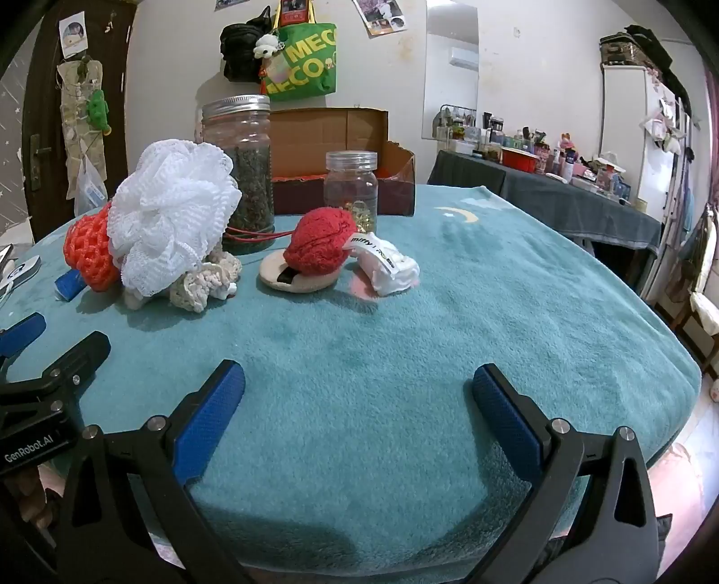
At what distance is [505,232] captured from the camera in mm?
283

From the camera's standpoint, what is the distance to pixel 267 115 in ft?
0.580

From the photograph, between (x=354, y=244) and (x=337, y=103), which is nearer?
(x=354, y=244)

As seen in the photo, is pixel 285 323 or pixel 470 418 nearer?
pixel 470 418

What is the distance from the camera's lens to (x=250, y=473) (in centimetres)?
7.1

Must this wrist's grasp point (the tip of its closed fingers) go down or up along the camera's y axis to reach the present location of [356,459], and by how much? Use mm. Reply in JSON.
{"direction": "down", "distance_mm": 21}

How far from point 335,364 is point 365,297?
2.19 inches

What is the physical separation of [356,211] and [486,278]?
0.358ft

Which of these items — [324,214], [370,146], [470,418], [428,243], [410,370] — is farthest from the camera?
[370,146]

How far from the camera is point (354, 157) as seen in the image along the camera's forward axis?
185 mm

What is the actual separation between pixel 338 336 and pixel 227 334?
57 mm

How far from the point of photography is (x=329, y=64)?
0.879 metres

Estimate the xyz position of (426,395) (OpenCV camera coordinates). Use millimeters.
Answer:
(28, 44, 103)

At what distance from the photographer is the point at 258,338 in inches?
5.05

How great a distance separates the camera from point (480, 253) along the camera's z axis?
0.739ft

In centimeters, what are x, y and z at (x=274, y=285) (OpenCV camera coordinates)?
(-4.8, 0.0, 15.6)

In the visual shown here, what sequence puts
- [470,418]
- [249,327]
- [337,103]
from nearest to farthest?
[470,418] < [249,327] < [337,103]

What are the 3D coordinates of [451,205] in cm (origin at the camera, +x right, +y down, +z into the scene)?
(13.5, -11.6, 37.0)

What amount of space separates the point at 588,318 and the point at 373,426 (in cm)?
16.6

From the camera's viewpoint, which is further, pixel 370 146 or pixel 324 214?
pixel 370 146

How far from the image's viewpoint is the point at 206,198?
0.394 ft

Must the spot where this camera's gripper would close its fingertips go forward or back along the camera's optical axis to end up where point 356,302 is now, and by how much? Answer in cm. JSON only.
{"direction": "forward", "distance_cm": 2.8}

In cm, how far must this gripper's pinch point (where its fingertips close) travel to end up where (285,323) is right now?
4.3

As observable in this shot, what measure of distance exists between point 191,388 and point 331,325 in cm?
7.6

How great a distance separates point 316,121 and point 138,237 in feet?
1.478

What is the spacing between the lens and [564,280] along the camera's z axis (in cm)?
18.5

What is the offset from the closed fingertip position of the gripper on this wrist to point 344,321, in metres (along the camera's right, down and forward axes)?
(-0.008, -0.018, 0.013)
